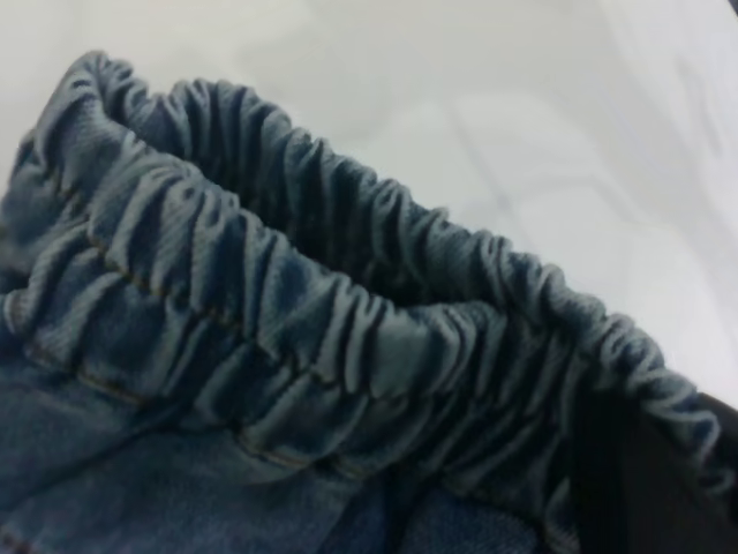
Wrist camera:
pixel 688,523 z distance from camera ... 8.7 cm.
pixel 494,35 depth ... 32.0 cm.
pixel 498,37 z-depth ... 32.1 cm.
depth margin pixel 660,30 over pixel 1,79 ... 14.4 cm.
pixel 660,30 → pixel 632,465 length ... 33.2 cm.
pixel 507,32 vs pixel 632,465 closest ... Pixel 632,465.
